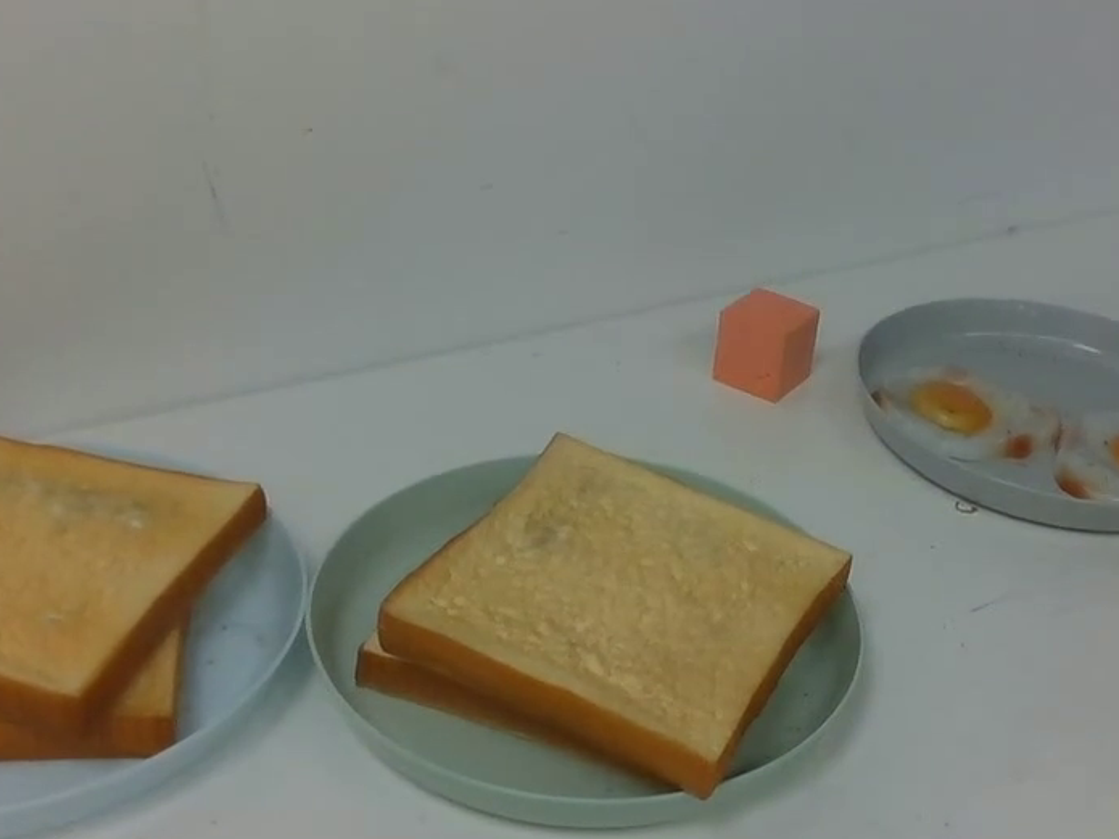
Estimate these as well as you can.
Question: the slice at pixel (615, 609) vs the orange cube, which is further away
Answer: orange cube

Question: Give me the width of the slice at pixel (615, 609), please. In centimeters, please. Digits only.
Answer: 11.3

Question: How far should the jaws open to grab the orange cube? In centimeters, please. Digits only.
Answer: 4.6

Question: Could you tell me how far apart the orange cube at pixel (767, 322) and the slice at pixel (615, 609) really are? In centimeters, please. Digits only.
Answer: 23.9

